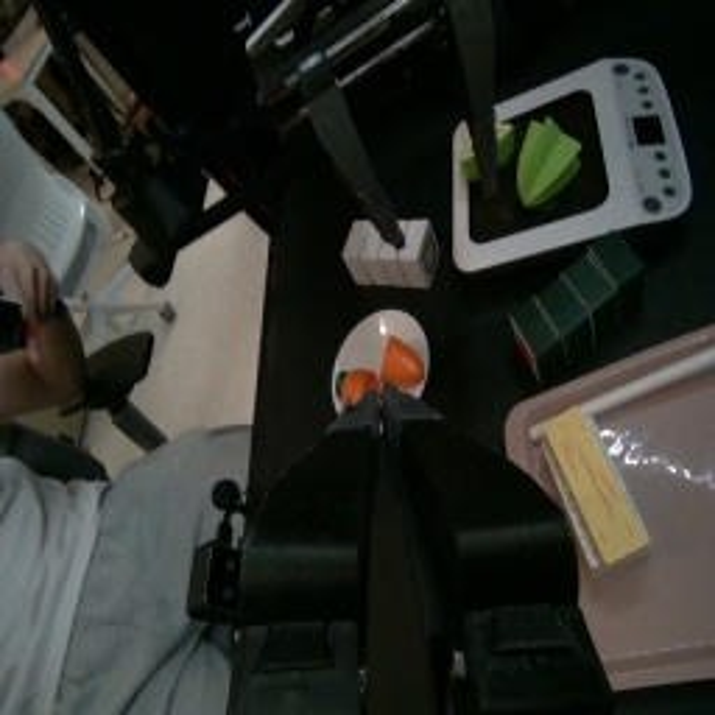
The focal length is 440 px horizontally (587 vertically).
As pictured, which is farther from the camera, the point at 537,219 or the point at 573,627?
the point at 537,219

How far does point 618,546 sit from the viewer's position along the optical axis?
0.26 meters

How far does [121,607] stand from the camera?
694 mm

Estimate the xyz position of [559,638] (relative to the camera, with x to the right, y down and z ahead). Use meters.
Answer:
(0.032, 0.033, 0.068)

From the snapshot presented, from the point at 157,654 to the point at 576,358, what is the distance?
2.248 feet

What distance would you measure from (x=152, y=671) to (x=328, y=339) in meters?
0.51

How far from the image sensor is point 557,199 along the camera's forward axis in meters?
0.40

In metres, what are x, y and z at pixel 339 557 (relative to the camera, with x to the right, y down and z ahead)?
(-0.003, 0.024, 0.071)

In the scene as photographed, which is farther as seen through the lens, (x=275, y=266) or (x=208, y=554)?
(x=275, y=266)

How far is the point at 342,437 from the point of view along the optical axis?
0.351ft

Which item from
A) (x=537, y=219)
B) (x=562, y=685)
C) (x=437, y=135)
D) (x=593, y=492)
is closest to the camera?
(x=562, y=685)

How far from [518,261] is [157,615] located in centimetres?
67.1

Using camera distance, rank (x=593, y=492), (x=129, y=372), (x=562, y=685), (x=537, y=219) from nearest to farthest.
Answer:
(x=562, y=685) < (x=593, y=492) < (x=537, y=219) < (x=129, y=372)

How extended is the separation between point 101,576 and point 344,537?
799 mm

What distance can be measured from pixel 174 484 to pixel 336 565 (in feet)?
2.63

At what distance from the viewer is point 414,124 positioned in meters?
0.62

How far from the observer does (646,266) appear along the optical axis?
1.171 feet

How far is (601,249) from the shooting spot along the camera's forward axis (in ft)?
1.11

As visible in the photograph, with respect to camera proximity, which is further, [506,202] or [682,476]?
[506,202]

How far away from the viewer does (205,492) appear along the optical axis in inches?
30.19

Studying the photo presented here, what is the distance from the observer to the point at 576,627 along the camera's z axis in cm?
7.0

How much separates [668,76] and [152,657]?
2.877 ft

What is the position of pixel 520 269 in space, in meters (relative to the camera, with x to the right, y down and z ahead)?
(0.151, -0.062, 0.404)
